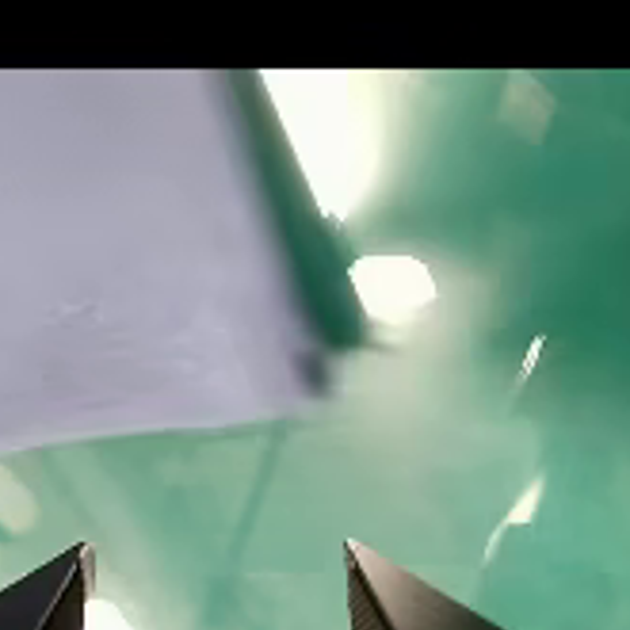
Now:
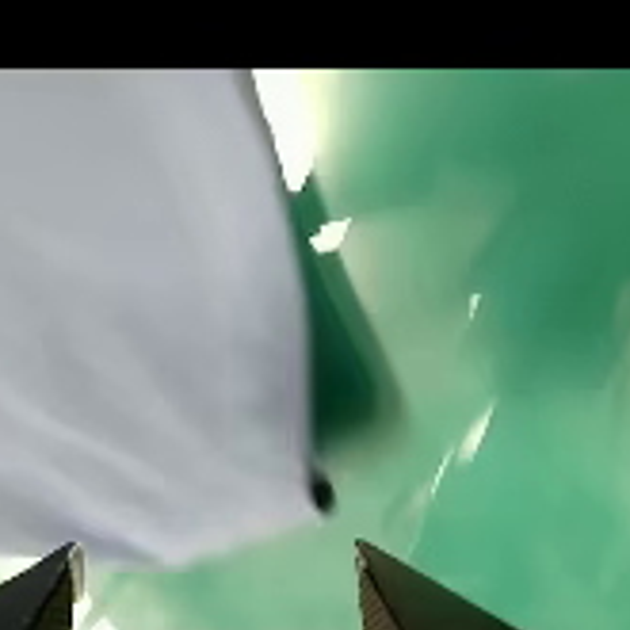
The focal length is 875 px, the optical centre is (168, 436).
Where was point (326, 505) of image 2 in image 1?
moved
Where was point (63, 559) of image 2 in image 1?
on the gripper
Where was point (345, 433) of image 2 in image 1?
moved
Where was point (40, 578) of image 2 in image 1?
on the gripper
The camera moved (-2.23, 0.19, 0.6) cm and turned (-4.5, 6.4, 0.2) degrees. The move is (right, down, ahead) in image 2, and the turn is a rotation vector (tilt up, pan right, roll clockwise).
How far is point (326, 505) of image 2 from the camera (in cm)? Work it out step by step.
Match in image 1: it moved, so can't triangulate
Depth: about 22.5 cm
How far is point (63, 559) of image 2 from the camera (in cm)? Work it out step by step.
Match in image 1: it moves with the camera, so can't triangulate
Depth: about 15.8 cm
